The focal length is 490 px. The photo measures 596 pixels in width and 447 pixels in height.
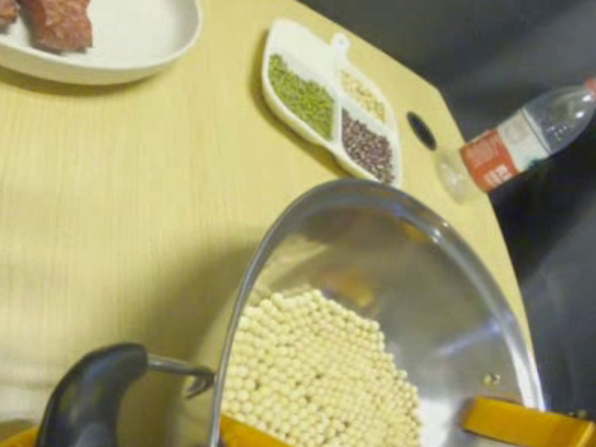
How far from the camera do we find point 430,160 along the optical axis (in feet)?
1.879

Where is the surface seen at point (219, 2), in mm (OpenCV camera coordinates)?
(-63, -242, 420)

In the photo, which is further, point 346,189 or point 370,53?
point 370,53

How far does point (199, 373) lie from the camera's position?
132 millimetres

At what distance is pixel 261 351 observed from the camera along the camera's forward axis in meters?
0.216

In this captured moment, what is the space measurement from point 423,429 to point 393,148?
285 millimetres

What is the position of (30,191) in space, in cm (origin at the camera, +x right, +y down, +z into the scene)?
(-12.2, -1.6, 19.7)

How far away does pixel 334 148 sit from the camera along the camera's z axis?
369mm

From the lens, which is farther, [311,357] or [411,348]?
[411,348]

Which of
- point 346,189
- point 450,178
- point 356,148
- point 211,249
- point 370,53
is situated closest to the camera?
point 346,189

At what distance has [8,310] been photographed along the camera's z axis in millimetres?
166

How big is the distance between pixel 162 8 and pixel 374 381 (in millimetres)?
324

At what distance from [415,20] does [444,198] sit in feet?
1.009

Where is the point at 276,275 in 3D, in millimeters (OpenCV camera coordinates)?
(-9, 28, 232)

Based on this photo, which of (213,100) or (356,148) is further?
(356,148)

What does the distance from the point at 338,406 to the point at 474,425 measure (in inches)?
4.64

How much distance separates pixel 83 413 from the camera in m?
0.097

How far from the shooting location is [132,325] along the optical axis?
20.2 cm

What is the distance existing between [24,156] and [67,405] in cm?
15.8

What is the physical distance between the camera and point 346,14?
603 mm

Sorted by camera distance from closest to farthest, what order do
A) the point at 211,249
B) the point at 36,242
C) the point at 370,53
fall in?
the point at 36,242
the point at 211,249
the point at 370,53

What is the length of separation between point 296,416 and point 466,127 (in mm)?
825

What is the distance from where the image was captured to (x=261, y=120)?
0.352 m
